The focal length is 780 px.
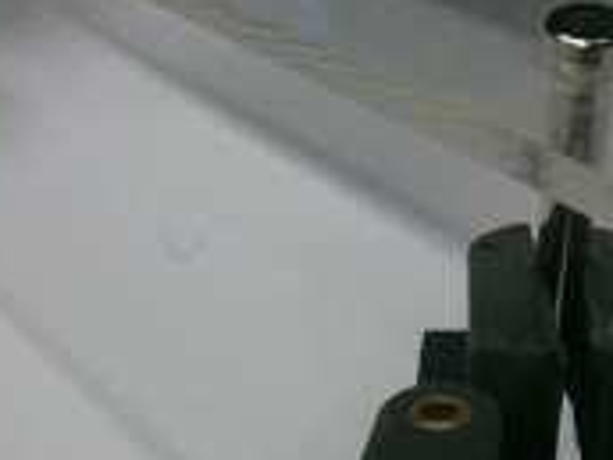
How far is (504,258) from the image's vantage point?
0.308 feet

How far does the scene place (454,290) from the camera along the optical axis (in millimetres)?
157

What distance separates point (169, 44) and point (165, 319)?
0.095 metres

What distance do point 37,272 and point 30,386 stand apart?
0.031m

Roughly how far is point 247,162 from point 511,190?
6.7cm

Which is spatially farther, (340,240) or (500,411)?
(340,240)

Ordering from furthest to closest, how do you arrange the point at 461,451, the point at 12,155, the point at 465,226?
the point at 12,155 > the point at 465,226 > the point at 461,451

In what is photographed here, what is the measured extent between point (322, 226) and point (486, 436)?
11.6 cm

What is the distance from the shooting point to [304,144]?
0.645ft

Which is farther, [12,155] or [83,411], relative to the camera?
[12,155]

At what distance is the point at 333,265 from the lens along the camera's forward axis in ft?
0.563

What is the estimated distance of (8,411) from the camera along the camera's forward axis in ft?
0.582

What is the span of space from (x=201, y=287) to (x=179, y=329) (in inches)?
0.43

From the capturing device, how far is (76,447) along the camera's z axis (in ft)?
0.545

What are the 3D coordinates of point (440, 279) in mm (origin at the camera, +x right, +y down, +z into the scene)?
(28, 10, 160)

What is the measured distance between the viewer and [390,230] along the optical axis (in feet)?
0.565

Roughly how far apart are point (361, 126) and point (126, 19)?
0.321ft

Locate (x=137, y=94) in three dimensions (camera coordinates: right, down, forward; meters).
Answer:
(-0.045, -0.037, 0.230)

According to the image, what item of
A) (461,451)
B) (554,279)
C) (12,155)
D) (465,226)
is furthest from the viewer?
(12,155)

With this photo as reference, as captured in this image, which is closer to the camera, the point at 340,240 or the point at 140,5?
the point at 340,240

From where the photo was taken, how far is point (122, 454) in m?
0.161

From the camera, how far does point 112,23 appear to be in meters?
0.255

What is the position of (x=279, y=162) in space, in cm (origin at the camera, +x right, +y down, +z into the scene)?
(-0.5, -1.7, 19.6)
